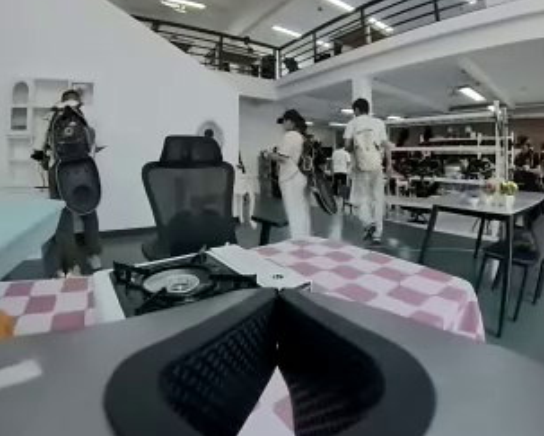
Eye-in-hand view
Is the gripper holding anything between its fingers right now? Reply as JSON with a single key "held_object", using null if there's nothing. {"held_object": null}
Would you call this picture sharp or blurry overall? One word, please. Blurry
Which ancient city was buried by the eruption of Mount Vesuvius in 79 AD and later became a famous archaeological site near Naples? The city was Pompeii.
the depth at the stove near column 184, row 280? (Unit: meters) 0.49
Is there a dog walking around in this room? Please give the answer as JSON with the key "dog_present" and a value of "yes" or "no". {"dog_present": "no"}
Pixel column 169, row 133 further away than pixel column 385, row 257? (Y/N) Y
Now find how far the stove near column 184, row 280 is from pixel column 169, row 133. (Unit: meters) 3.32
